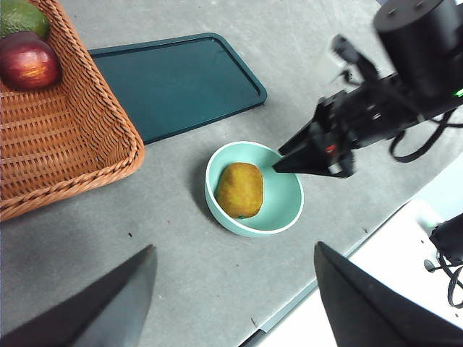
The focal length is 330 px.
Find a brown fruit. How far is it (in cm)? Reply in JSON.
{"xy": [239, 189], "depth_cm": 37.3}
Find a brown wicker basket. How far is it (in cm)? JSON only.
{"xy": [43, 129], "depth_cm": 36.4}
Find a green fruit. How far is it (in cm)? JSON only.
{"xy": [18, 14], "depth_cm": 36.2}
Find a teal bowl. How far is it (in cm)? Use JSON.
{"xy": [285, 206], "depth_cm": 40.1}
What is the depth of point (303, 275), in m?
0.399
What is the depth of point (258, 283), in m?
0.372
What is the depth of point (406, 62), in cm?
26.4
